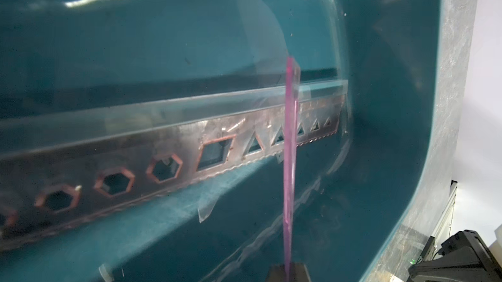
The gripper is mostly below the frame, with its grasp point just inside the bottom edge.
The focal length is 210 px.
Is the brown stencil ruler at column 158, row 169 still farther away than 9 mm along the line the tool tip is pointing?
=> yes
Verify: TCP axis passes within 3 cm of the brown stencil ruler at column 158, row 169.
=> no
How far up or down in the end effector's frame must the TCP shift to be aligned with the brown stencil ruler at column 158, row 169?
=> up by 38 mm
